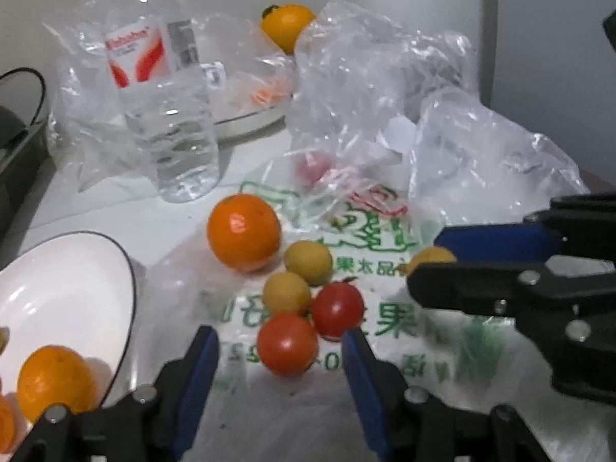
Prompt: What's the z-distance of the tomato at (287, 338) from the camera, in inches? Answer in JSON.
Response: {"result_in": 5.2}

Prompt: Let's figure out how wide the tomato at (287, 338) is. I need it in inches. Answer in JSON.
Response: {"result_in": 1.1}

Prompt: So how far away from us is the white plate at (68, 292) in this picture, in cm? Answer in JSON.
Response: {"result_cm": 18.8}

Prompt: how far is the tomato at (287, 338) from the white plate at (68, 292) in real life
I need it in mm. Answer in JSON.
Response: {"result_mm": 164}

